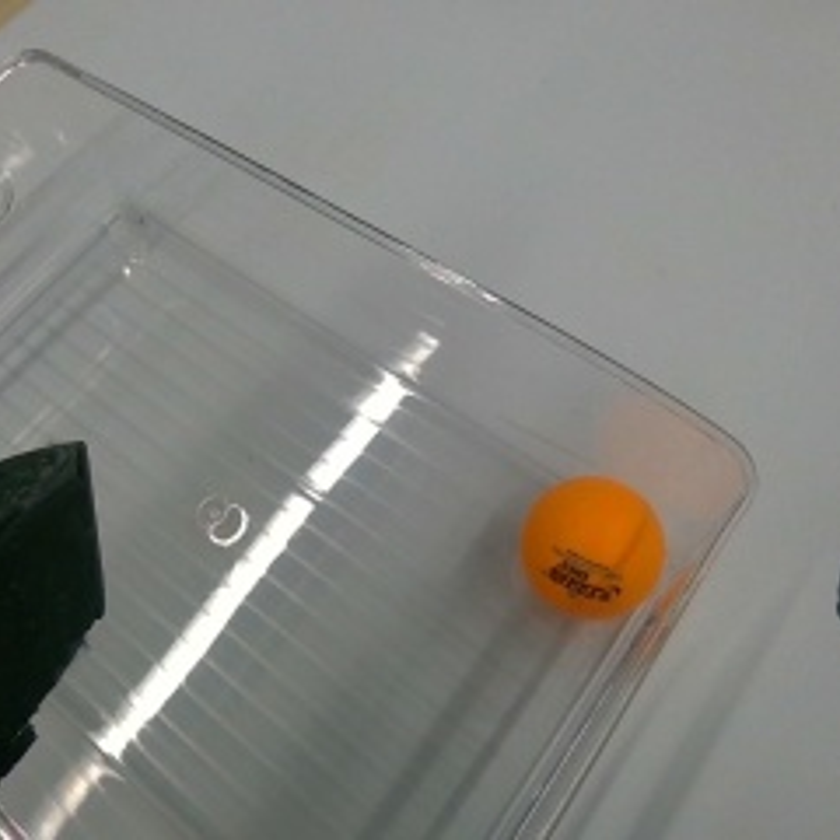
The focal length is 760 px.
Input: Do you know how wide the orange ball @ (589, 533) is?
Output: 0.037m.
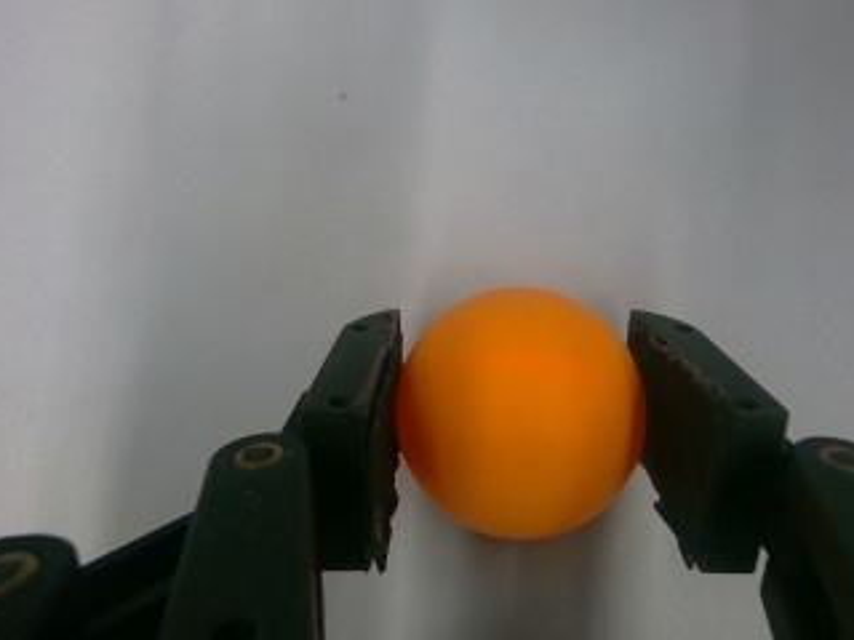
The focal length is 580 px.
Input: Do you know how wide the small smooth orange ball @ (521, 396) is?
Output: 0.034m.
